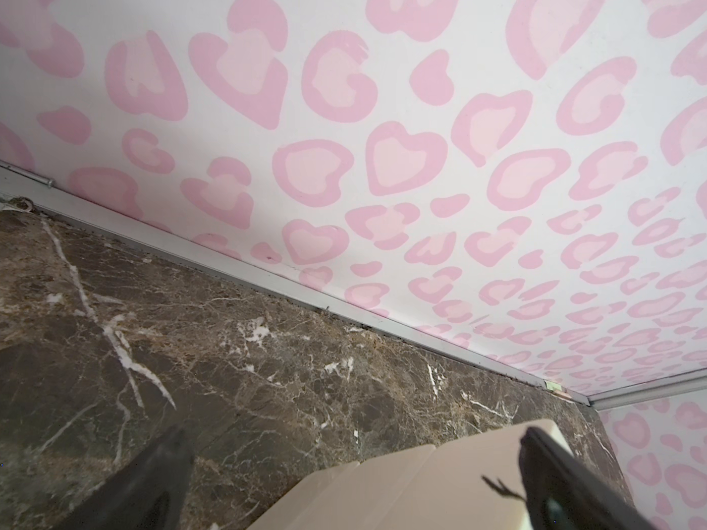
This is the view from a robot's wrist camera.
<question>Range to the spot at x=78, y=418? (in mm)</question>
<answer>Approximately 224 mm.</answer>
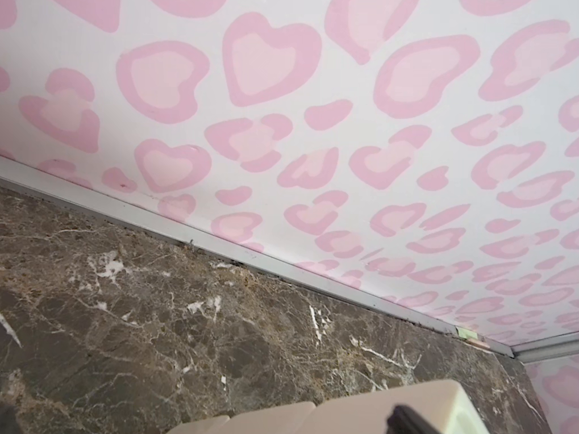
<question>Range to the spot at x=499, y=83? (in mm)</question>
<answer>Approximately 337 mm.</answer>
